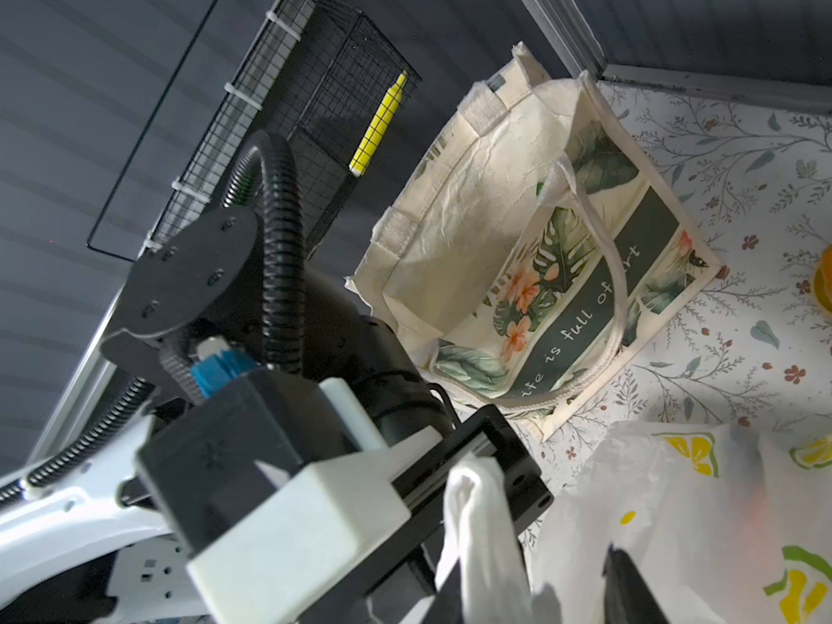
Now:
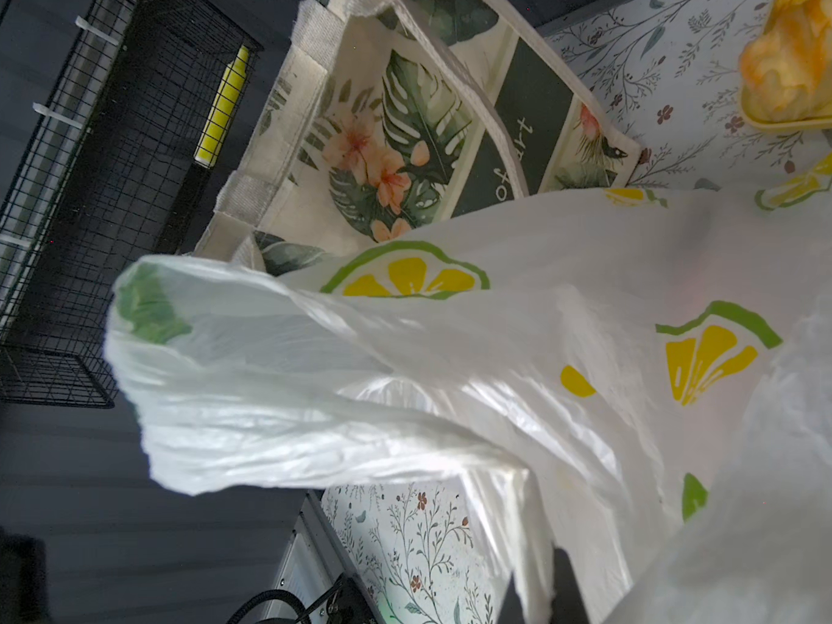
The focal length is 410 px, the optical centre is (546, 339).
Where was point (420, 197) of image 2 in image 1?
[543, 300]
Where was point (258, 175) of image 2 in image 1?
[407, 212]
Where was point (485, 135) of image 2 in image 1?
[602, 258]
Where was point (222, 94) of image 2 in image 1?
[379, 116]
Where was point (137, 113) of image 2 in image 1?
[298, 96]
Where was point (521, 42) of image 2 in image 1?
[650, 189]
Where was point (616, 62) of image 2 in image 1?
[722, 163]
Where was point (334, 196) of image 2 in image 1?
[493, 316]
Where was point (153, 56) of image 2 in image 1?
[320, 46]
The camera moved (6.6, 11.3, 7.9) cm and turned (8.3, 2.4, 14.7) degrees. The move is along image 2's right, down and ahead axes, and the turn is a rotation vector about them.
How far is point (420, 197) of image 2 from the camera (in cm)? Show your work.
Same point in image 1: (543, 300)
Lens distortion: small, but non-square pixels can throw off triangulation
Estimated depth ~ 27.8 cm
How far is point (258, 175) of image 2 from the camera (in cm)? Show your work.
Same point in image 1: (407, 212)
Lens distortion: small, but non-square pixels can throw off triangulation
Estimated depth ~ 34.8 cm
